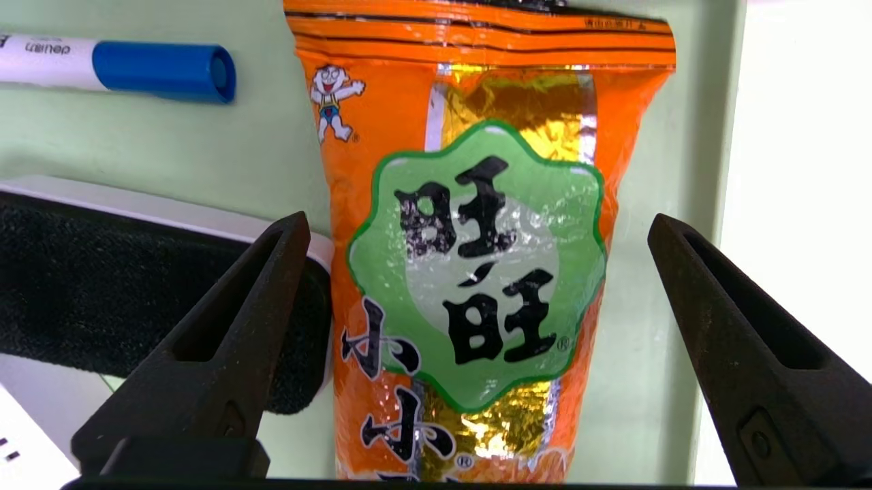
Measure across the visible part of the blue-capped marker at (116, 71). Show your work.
Real size: about 1.4 cm
Edge pixels: (116, 90), (118, 41)
Size in the image = sqrt((118 - 116)^2 + (90 - 41)^2) = 49 px
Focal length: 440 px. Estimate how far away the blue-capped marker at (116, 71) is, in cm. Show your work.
Distance from the camera = focal length * real size / size in the image = 440 * 1.4 / 49 = 12.6 cm
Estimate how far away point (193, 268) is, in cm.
13.2
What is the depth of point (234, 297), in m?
0.089
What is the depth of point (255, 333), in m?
0.084
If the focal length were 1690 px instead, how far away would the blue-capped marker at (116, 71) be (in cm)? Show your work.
Distance from the camera = focal length * real size / size in the image = 1690 * 1.4 / 49 = 48.3 cm
